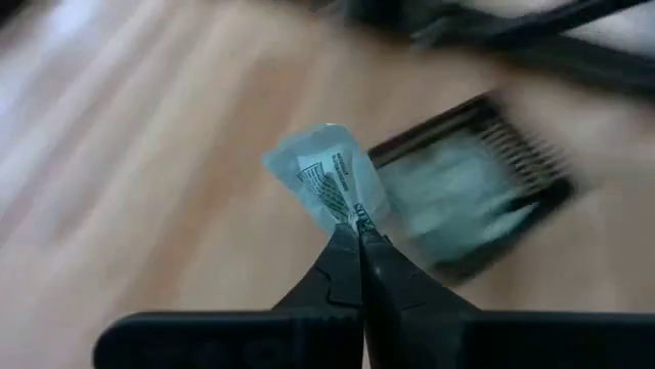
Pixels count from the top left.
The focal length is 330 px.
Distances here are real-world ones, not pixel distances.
Question: I'm wondering how far the point at (x=468, y=115) is from the point at (x=489, y=293).
Answer: around 14.5 cm

Question: camera to the point at (x=489, y=293) longer than camera to the point at (x=343, y=83)? (Y/N)
Answer: N

Question: Can you tell if the point at (x=107, y=136) is closer to the camera than the point at (x=140, y=324)? (Y/N)
Answer: N

Question: What's the camera depth reading for the point at (x=468, y=115)?
Answer: around 27.6 cm

